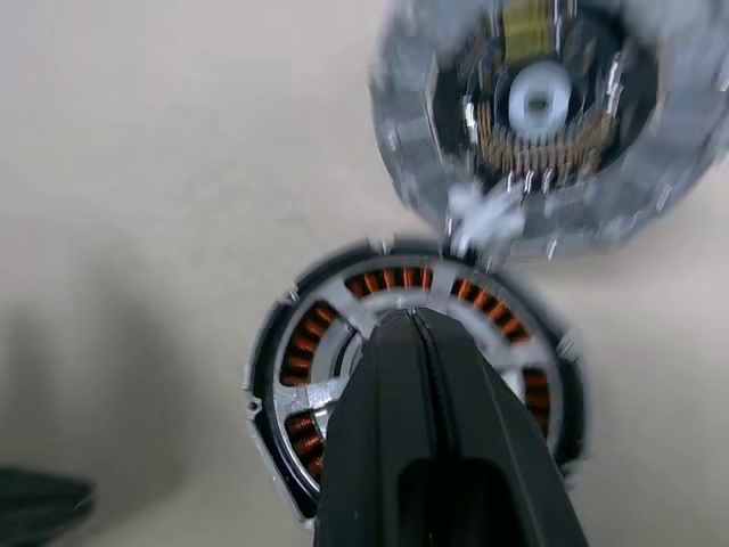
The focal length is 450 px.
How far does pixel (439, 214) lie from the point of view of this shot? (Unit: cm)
12.4 cm
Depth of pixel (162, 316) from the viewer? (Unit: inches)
6.4 in
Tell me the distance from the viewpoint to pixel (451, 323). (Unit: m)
0.085 m
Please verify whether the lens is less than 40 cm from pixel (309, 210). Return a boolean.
true
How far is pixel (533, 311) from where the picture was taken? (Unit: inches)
4.7 in
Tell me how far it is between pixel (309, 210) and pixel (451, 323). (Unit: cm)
11.3 cm
